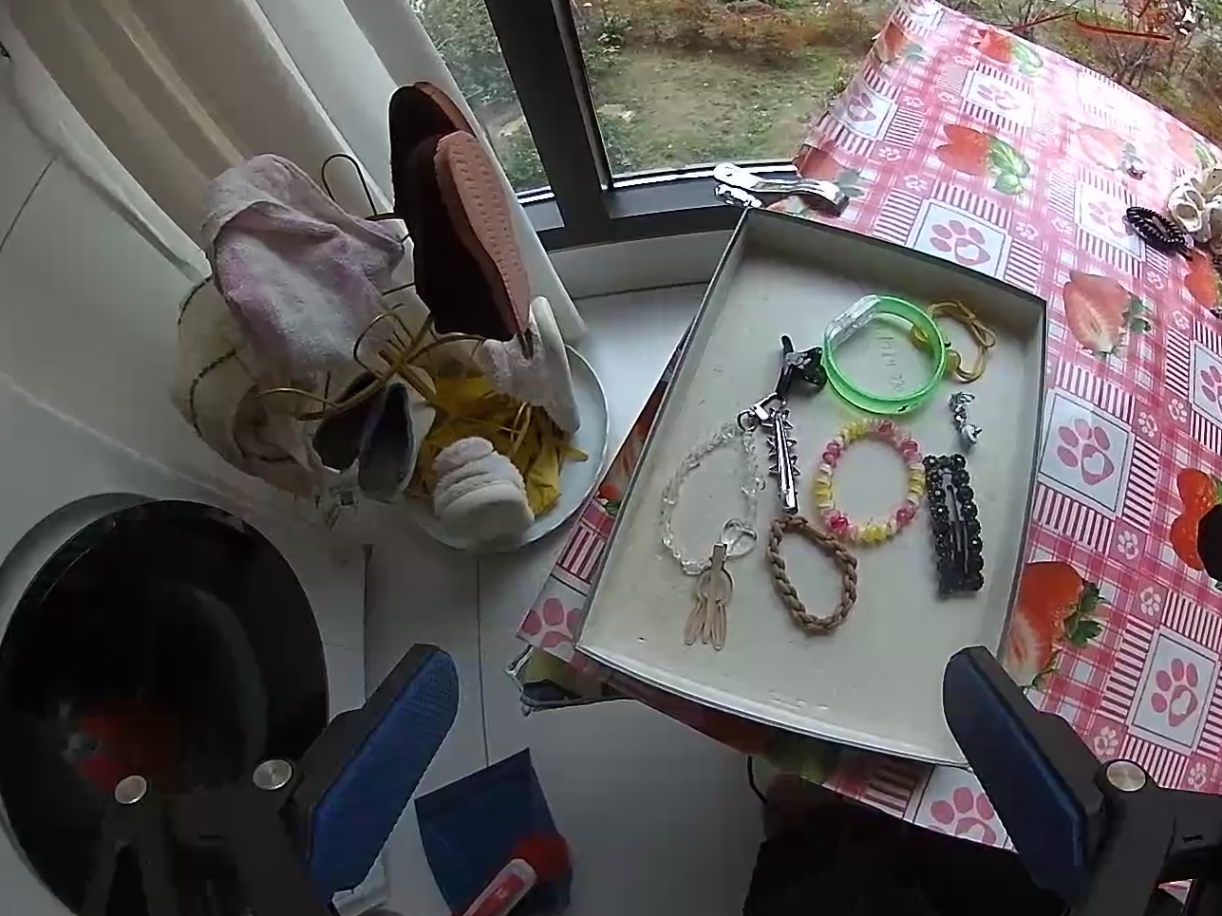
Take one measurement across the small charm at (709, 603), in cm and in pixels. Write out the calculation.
Actual span ≈ 5.3 cm
Opposite edges: (703, 641), (720, 543)
Apparent span = sqrt((720 - 703)^2 + (641 - 543)^2) = 99 px
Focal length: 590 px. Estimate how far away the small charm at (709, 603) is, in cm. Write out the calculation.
Distance from the camera = focal length * actual span / apparent span = 590 * 5.3 / 99 = 31.6 cm
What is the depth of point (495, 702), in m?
0.82
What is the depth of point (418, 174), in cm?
38.6
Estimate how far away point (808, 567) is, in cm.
31.2
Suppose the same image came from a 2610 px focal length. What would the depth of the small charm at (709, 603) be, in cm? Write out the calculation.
Distance from the camera = focal length * actual span / apparent span = 2610 * 5.3 / 99 = 139.7 cm
